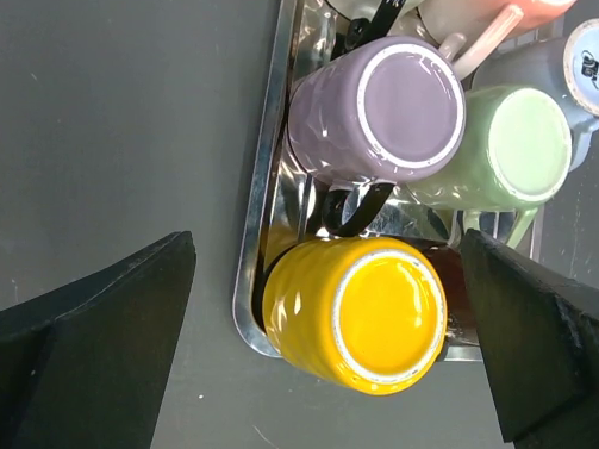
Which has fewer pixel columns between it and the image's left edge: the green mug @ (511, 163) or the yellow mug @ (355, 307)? the yellow mug
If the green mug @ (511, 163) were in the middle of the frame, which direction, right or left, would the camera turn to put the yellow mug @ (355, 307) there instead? left
